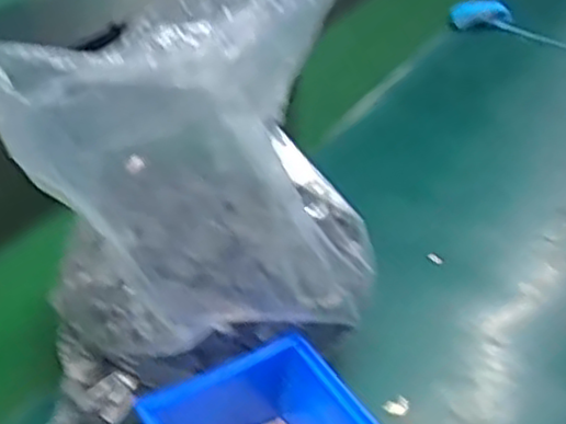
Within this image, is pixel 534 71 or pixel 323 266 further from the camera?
pixel 534 71

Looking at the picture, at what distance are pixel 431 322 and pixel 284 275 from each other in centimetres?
17.5

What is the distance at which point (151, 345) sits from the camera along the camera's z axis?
43.6 cm

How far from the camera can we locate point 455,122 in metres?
0.839

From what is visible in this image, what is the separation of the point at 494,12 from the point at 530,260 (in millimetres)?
463

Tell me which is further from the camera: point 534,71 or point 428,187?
point 534,71

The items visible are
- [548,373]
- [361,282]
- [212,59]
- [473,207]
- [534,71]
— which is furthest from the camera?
[534,71]

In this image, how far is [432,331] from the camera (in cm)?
57.9

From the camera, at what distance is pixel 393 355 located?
55.4 cm

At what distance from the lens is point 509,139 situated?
84.5 centimetres

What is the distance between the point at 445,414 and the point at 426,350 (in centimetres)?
5.5

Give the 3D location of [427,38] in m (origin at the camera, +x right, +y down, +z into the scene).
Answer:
(0.192, -0.230, 1.028)

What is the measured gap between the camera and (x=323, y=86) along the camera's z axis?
3.895 ft

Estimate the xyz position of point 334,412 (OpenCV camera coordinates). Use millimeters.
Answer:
(29, 114, 443)

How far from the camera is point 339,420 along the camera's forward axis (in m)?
0.440

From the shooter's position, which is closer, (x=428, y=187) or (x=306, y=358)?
(x=306, y=358)

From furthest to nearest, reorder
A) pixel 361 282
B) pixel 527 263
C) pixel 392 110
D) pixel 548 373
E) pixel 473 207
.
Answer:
pixel 392 110 → pixel 473 207 → pixel 527 263 → pixel 548 373 → pixel 361 282

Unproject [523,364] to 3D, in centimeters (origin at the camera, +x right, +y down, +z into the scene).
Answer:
(17.3, 10.9, 55.7)

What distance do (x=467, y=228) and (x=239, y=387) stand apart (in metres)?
0.282

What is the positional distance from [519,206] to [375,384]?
0.914 ft

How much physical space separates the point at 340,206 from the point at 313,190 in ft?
0.067

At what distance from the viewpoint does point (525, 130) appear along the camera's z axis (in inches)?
34.35

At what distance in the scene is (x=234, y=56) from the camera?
1.412 ft
